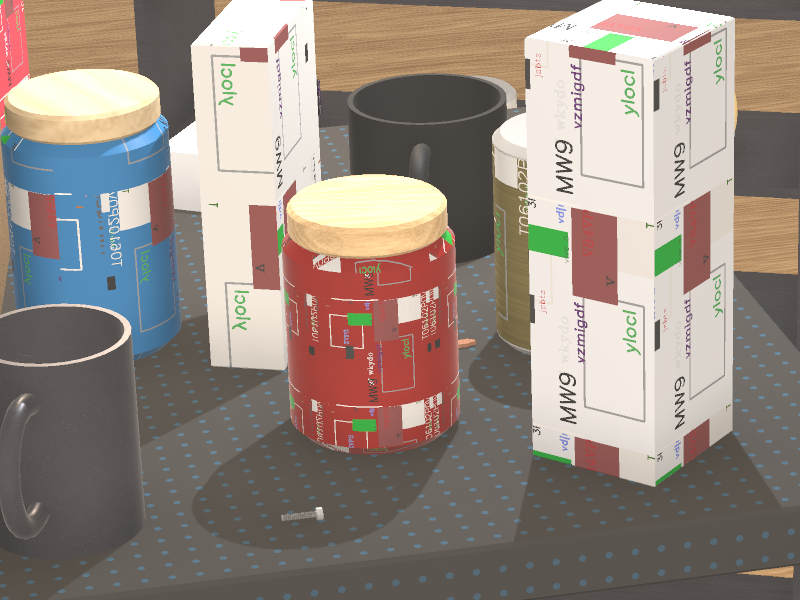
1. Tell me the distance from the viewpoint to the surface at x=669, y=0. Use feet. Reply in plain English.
From the lens, the surface at x=669, y=0 is about 8.2 ft away.
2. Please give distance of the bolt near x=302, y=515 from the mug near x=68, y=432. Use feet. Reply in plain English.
The bolt near x=302, y=515 and the mug near x=68, y=432 are 0.4 ft apart.
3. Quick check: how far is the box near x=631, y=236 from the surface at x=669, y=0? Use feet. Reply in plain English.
Going straight from the box near x=631, y=236 to the surface at x=669, y=0 covers 3.8 ft.
